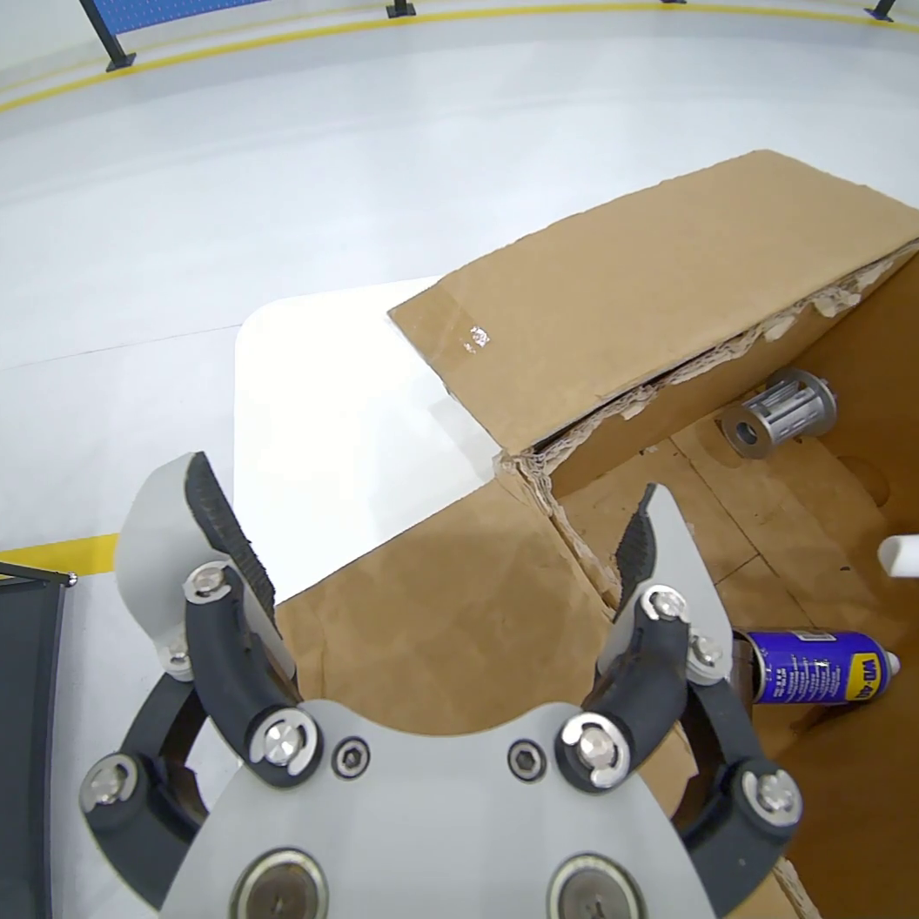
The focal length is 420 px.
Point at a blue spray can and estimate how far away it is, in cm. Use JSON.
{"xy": [816, 665], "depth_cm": 23.1}
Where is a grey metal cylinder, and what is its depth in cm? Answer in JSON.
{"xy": [782, 417], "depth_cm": 28.9}
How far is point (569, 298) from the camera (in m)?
0.194
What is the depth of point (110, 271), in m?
1.351
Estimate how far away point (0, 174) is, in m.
1.570
